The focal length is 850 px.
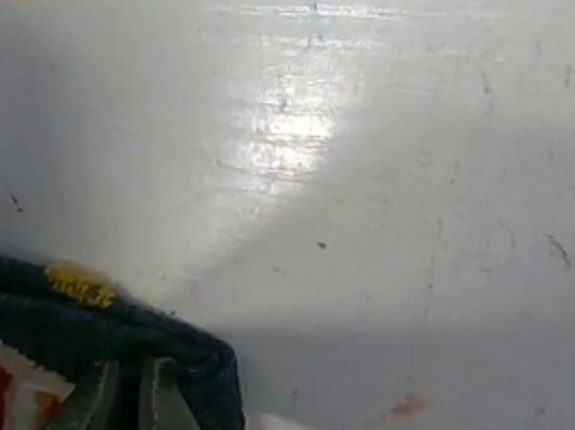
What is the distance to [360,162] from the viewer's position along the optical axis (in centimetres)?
12.7

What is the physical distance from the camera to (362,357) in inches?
5.49

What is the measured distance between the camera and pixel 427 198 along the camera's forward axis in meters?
0.126

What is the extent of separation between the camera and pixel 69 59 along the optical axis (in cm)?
13.7

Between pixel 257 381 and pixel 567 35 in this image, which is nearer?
pixel 567 35

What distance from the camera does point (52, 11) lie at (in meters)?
0.135

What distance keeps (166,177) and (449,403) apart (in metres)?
0.058

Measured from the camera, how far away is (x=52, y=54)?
0.138 meters

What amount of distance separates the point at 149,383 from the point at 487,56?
70mm

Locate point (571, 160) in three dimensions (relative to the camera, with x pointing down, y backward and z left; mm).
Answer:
(-7, -118, -37)

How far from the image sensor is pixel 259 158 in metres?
0.133

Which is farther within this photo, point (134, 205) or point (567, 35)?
point (134, 205)

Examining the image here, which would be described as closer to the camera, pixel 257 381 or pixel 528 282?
pixel 528 282

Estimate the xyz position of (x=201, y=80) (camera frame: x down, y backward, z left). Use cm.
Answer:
(-2.1, -13.1, 1.3)

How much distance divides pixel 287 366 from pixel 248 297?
0.014 metres

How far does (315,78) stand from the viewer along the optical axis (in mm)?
125

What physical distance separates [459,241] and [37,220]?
0.075 metres

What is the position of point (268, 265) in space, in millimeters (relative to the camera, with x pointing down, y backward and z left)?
(8, -139, 3)

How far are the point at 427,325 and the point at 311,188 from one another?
2.8 centimetres

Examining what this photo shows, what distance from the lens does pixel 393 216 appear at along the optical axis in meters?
0.129

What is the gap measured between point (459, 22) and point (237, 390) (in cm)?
7.2
